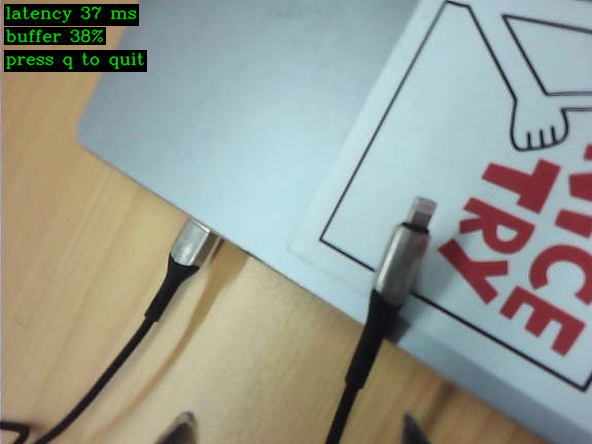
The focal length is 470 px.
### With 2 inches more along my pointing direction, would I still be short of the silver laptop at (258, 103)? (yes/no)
yes

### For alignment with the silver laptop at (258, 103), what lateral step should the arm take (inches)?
left by 0.7 inches

